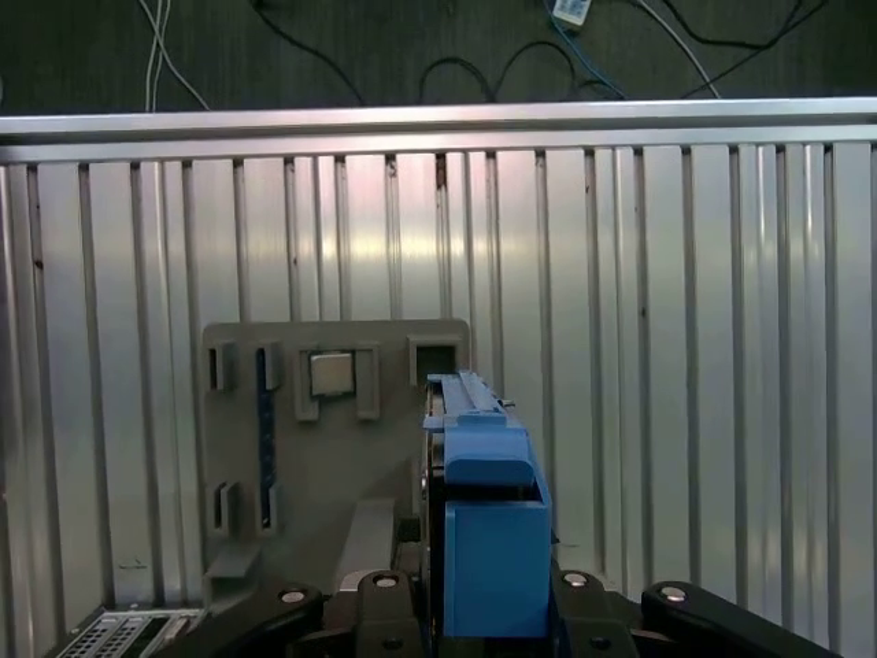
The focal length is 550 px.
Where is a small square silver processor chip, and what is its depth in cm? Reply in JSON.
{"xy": [330, 373], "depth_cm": 41.7}
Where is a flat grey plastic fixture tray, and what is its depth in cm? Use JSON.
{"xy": [343, 481], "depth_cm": 42.9}
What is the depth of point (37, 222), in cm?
42.8
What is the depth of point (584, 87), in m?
1.274
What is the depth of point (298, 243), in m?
0.432
